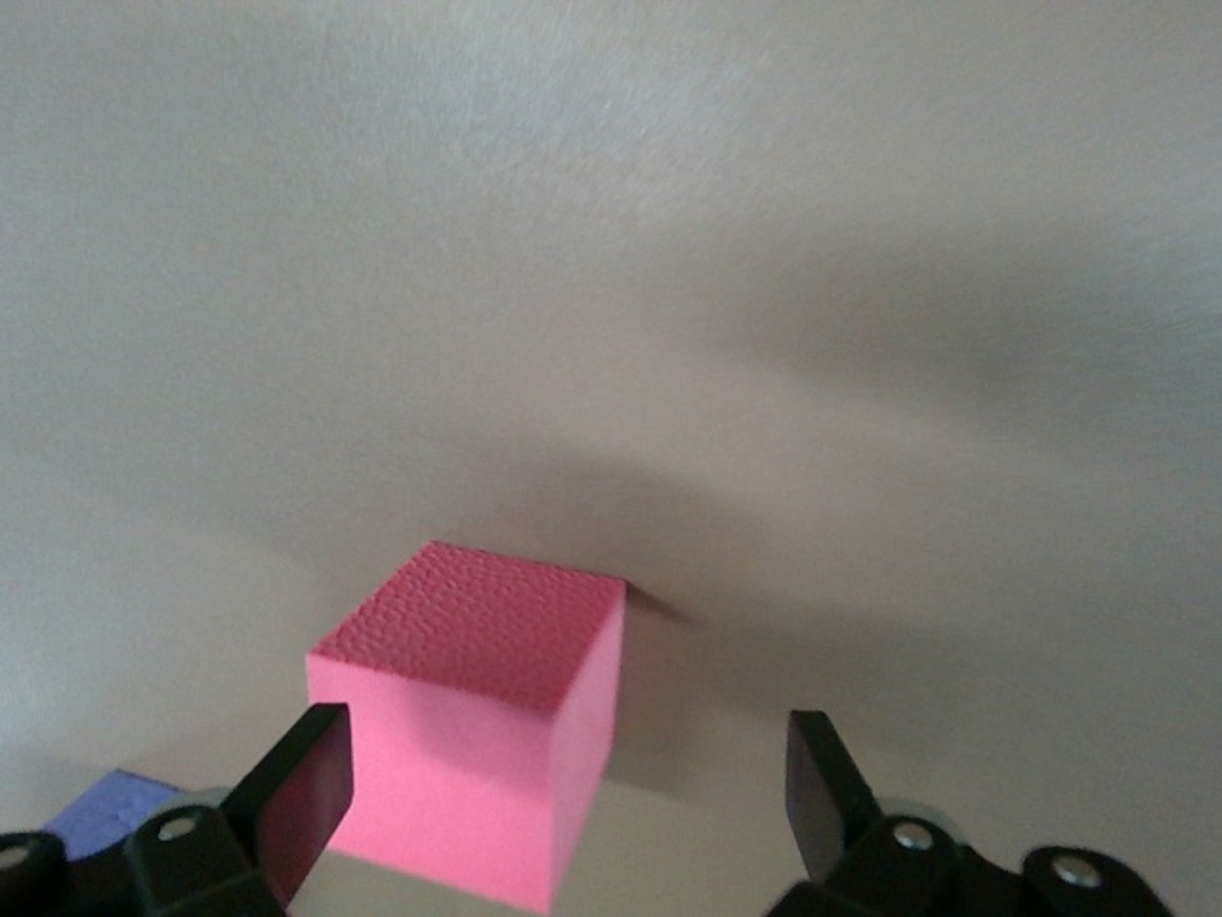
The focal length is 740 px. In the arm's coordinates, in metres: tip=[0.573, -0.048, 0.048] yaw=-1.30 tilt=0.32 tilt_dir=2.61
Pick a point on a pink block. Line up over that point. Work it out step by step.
Pink block: pixel (472, 669)
Going straight down, the gripper lands at: (572, 742)
Error right in the image ≈ -0.024 m
Error up in the image ≈ 0.015 m
Image right, in the arm's axes = (cos(yaw), sin(yaw)) = (cos(-1.30), sin(-1.30)) = (0.267, -0.964)
Image up, in the arm's axes = (-sin(yaw), cos(yaw)) = (0.964, 0.267)
Move = error right × image right + error up × image up = -0.024 × (0.267, -0.964) + 0.015 × (0.964, 0.267) = (0.008, 0.027) m
New position = tip + move = (0.573, -0.048) + (0.008, 0.027) = (0.581, -0.021) m
Length of the move = √(0.008² + 0.027²) = 0.028 m
Lined up already (within 0.02 m)? 0.028 ≥ 0.02, so no
